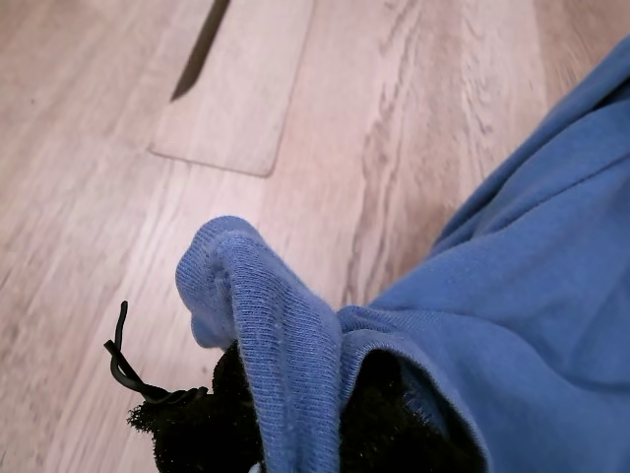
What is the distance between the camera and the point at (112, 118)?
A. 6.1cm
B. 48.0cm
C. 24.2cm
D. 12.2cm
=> C.
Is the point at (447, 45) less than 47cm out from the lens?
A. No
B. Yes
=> B.
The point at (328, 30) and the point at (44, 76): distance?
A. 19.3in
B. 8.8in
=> B.
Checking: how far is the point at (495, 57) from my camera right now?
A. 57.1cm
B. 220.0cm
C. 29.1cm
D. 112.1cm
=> C.
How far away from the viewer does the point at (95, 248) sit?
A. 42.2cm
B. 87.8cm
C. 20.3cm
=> C.
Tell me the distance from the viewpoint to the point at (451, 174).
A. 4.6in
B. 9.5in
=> B.
